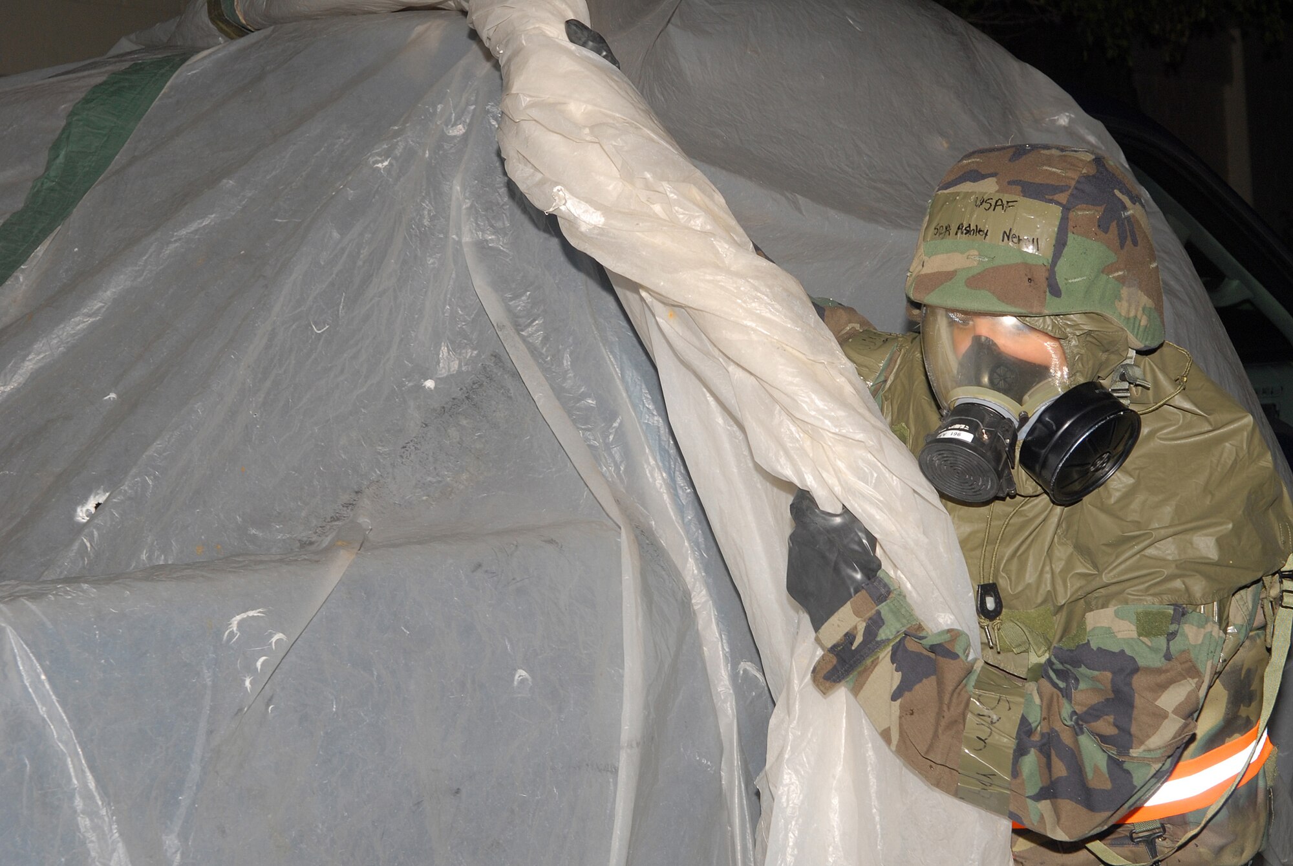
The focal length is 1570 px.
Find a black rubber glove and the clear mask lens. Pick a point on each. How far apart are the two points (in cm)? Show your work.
Black rubber glove: pixel (827, 559), depth ≈ 159.9 cm
Clear mask lens: pixel (990, 359), depth ≈ 171.1 cm
Offset in the image plane ≈ 28.2 cm
Depth offset = 171.1 - 159.9 = 11.2 cm
Distance = √(offset in the image plane² + depth offset²) = √(28.2² + 11.2²) = 30.3 cm
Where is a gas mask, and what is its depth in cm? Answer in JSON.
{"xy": [1015, 412], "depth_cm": 167.2}
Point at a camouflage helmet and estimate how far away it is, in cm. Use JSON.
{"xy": [1041, 240], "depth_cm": 170.7}
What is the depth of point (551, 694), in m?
1.574
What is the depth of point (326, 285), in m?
1.733
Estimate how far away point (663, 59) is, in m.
2.160
